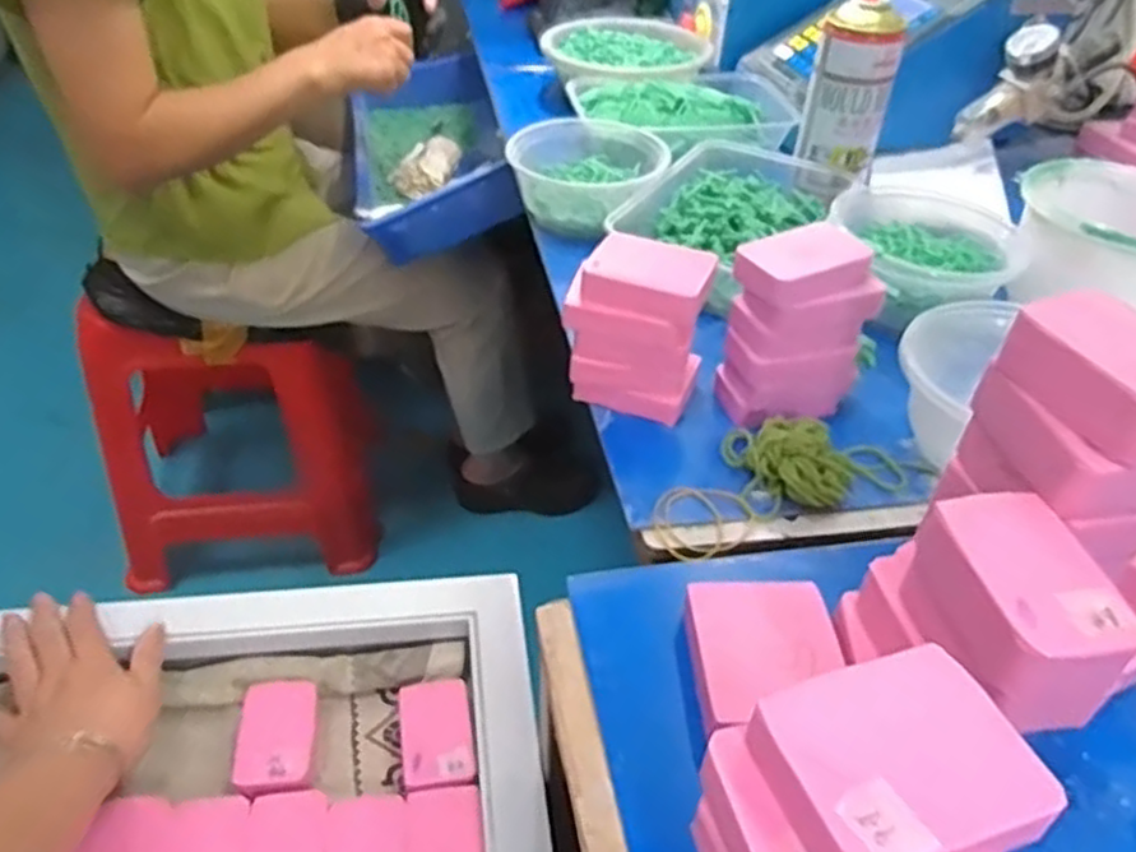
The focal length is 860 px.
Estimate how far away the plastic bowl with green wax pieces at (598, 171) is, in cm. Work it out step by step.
Opposite edges: (507, 162), (671, 162)
Real size: about 14.2 cm
Size in the image = 671 - 507 = 164 px
Depth = focal length * real size / size in the image = 860 * 14.2 / 164 = 74.5 cm
